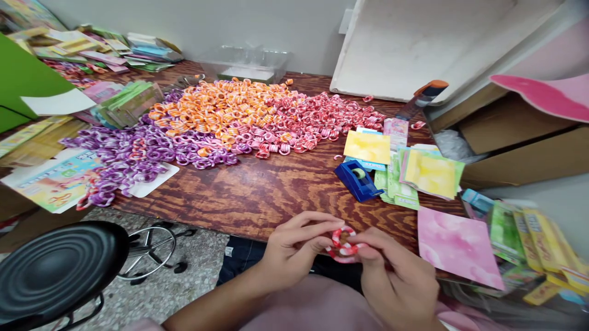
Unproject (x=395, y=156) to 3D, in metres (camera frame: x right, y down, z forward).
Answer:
(0.372, -0.051, 0.506)

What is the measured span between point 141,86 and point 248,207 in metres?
0.694

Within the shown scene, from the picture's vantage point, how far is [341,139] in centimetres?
59.7

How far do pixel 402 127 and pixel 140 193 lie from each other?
1.021 metres

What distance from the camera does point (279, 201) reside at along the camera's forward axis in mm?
431

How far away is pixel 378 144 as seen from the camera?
53.2 cm

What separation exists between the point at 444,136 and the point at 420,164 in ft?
0.960

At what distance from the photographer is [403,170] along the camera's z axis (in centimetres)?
45.3

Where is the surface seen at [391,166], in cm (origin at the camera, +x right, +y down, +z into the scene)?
(34.0, -0.4, 47.9)

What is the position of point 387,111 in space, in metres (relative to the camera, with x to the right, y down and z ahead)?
(0.498, -0.369, 0.727)

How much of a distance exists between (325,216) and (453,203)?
1.750 ft

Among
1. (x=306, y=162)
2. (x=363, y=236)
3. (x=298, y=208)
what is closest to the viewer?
(x=363, y=236)

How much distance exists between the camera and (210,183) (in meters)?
0.457

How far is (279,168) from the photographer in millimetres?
500

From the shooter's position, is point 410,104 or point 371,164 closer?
point 371,164

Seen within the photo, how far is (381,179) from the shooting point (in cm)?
46.4

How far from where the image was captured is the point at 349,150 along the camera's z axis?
1.678 feet

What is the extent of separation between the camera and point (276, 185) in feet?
1.511

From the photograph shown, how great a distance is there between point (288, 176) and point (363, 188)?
22.5 cm

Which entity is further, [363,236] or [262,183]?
[262,183]

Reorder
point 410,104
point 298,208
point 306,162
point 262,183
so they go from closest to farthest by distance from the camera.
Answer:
1. point 298,208
2. point 262,183
3. point 306,162
4. point 410,104

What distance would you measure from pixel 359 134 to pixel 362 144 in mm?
69

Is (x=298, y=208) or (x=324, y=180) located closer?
(x=298, y=208)
